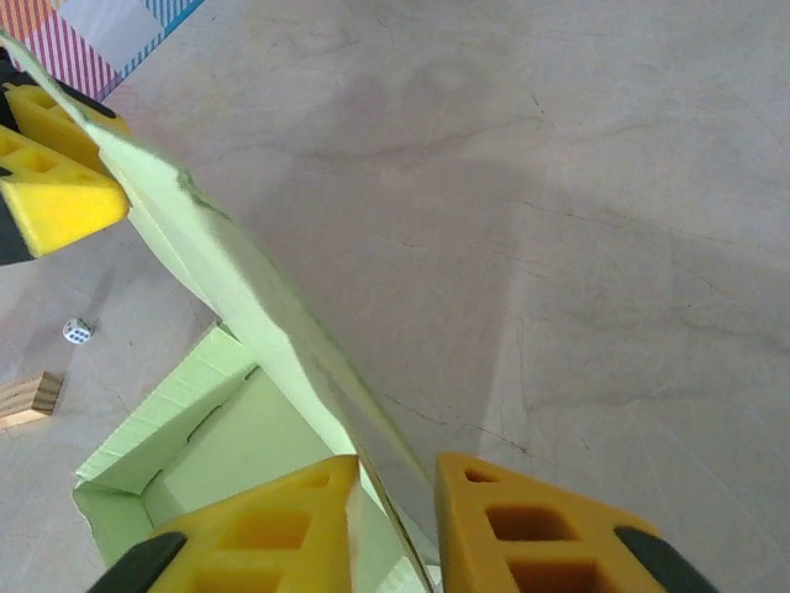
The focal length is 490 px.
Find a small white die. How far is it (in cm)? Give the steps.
Position in the image: (77, 330)
Edges: (64, 325), (90, 338)
Span in pixels = √((90 - 64)² + (338 - 325)²) = 29 px
Physical span ≈ 2.0 cm
Distance = focal length × physical span / span in pixels = 490 × 2.0 / 29 = 33.8 cm
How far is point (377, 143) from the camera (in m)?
0.33
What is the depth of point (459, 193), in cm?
27.4
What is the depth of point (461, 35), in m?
0.35
